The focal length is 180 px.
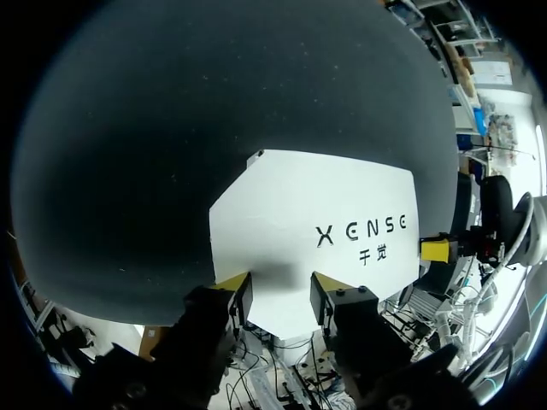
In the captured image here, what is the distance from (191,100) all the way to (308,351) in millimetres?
1311

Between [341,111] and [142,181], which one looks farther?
[341,111]

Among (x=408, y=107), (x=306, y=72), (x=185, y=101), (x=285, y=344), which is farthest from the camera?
(x=285, y=344)

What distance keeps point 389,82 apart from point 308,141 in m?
0.21

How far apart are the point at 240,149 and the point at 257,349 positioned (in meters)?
1.10

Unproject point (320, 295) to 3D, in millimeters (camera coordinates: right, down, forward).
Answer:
(21, 45, 87)

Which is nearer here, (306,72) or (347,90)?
(306,72)

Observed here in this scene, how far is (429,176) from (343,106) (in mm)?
266

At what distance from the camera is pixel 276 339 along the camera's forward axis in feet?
2.80

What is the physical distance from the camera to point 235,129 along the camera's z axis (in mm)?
145

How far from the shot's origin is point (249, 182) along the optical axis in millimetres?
120

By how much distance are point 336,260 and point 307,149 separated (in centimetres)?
11.0

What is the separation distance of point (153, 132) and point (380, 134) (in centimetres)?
26.9

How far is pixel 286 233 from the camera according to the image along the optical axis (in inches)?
4.90

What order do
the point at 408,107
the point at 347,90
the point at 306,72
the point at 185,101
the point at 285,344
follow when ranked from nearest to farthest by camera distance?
the point at 185,101, the point at 306,72, the point at 347,90, the point at 408,107, the point at 285,344

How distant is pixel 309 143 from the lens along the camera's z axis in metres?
0.17

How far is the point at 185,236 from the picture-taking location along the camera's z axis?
5.75 inches

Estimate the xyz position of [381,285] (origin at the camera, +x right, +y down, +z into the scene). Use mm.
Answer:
(106, 79, 157)

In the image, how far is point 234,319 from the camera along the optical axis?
0.07 m

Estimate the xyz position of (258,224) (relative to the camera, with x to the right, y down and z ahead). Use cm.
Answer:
(-1.5, 0.9, 11.9)

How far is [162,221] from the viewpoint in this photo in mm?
136

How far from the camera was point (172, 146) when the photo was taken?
0.13 metres

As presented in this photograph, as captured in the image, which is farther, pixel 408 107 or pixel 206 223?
pixel 408 107
